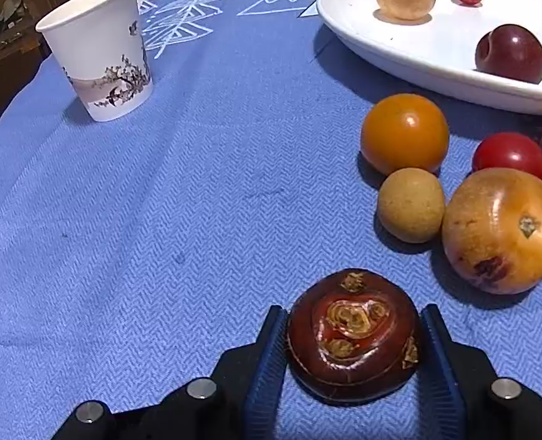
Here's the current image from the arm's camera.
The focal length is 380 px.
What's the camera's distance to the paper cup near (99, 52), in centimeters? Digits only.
20.8

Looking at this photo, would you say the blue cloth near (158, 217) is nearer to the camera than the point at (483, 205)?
no

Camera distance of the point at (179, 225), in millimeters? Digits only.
168

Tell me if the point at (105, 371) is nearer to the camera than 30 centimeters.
yes

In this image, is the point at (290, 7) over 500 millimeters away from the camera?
no

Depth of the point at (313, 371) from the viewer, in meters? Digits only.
0.101

